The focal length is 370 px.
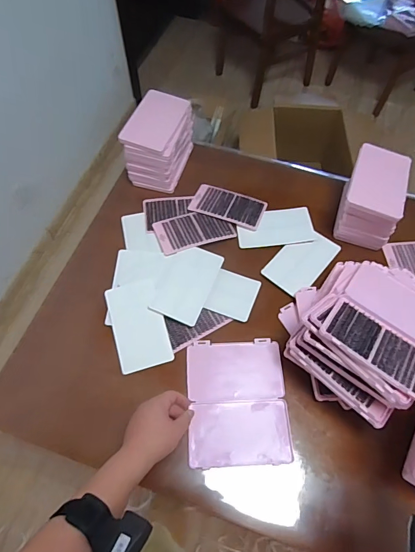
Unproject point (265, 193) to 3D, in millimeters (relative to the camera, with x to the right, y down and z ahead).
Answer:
(160, -225, 1017)

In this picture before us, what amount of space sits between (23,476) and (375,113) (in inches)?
101.56

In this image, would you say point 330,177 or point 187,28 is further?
point 187,28

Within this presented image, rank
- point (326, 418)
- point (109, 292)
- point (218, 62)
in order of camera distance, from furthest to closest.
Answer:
point (218, 62)
point (109, 292)
point (326, 418)

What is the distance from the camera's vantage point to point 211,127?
1898mm

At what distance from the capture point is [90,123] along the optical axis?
1974 millimetres

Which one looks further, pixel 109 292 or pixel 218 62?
pixel 218 62

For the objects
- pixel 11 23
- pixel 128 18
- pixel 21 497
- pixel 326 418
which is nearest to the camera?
pixel 326 418

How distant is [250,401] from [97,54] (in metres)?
1.895

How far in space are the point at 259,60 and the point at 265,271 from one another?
2.128 meters

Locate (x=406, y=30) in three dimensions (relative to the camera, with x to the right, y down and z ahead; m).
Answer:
(1.029, -1.268, 1.912)

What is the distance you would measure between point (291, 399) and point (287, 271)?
27.2cm

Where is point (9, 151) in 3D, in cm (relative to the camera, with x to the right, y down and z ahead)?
(-85.2, -53.7, 160.5)

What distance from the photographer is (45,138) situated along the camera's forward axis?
1795 millimetres

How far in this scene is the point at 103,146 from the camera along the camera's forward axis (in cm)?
208.8

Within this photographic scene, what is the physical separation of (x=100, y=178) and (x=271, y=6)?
1592 millimetres

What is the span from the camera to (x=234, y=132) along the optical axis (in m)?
1.867

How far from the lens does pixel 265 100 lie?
2.531m

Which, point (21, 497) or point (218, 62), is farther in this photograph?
point (218, 62)

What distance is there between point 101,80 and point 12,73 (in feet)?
1.650

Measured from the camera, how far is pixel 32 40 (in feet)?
5.241

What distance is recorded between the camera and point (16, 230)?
65.18 inches

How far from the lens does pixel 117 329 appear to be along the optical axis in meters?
0.745
